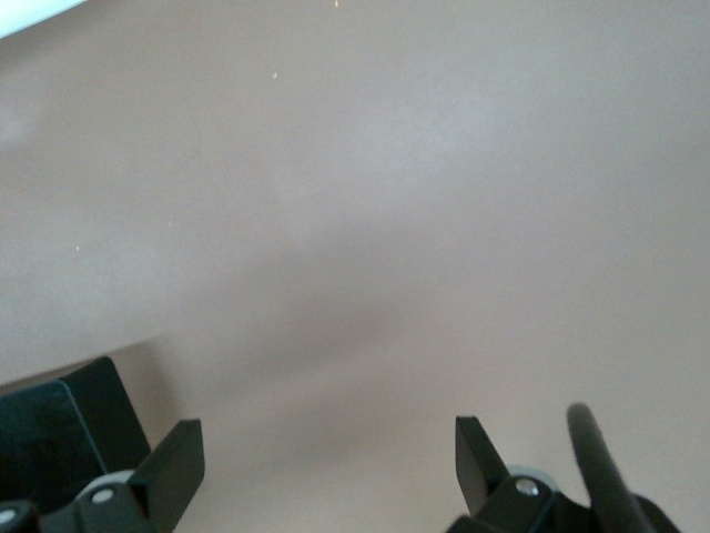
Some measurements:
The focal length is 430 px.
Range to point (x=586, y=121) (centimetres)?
53.3 cm.
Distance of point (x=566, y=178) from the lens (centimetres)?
Depth: 54.7 cm.
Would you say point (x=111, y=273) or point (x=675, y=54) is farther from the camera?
Point (x=111, y=273) is further away.
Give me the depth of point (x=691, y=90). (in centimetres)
The depth is 52.0 cm.
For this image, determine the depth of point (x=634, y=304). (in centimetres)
About 57.3 cm.
